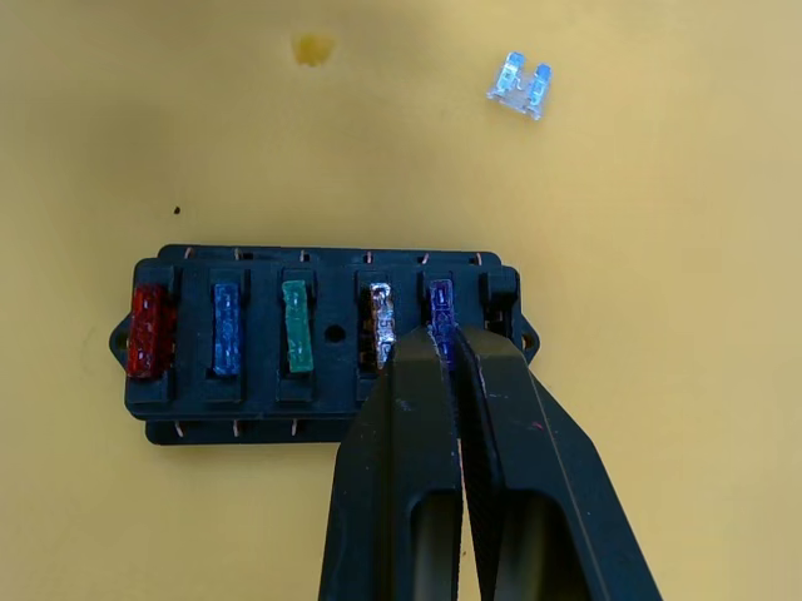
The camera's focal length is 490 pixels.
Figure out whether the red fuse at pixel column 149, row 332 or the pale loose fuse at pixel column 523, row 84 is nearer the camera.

The red fuse.

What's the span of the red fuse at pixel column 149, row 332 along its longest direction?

0.019 meters.

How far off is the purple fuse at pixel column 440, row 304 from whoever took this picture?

0.115 meters.

